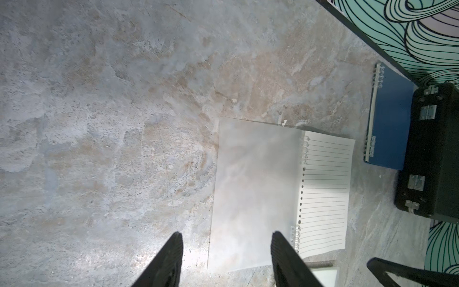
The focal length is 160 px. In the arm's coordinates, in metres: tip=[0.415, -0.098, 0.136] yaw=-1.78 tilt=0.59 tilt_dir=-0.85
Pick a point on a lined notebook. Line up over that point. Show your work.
Lined notebook: at (282, 180)
Going straight down, the gripper lands at: (190, 185)
Offset right in the picture ~ 0.153 m
Offset up in the picture ~ -0.006 m, after correcting for the viewing angle (in raw pixels, the point is above the landing spot)
Picture right, in the arm's axes = (cos(yaw), sin(yaw)) = (cos(-1.78), sin(-1.78)) = (-0.208, -0.978)
Picture up, in the arm's axes = (-sin(yaw), cos(yaw)) = (0.978, -0.208)
Move = offset right * picture right + offset up * picture up = 0.153 * (-0.208, -0.978) + (-0.006) * (0.978, -0.208) = (-0.038, -0.148) m
Goal = tip + move = (0.415, -0.098) + (-0.038, -0.148) = (0.377, -0.246) m
Distance to move = sqrt((-0.038)**2 + (-0.148)**2) = 0.153 m
Lined up to begin with (within 0.02 m)? 0.153 >= 0.02, so no
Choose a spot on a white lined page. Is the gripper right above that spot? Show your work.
White lined page: at (327, 151)
Going straight down, the gripper lands at: (190, 185)
Offset right in the picture ~ 0.255 m
Offset up in the picture ~ 0.040 m
Picture right, in the arm's axes = (cos(yaw), sin(yaw)) = (cos(-1.78), sin(-1.78)) = (-0.208, -0.978)
Picture up, in the arm's axes = (-sin(yaw), cos(yaw)) = (0.978, -0.208)
Move = offset right * picture right + offset up * picture up = 0.255 * (-0.208, -0.978) + 0.040 * (0.978, -0.208) = (-0.014, -0.258) m
Goal = tip + move = (0.415, -0.098) + (-0.014, -0.258) = (0.401, -0.356) m
Distance to move = sqrt((-0.014)**2 + (-0.258)**2) = 0.258 m
Lined up (within 0.02 m)? 0.258 >= 0.02, so no
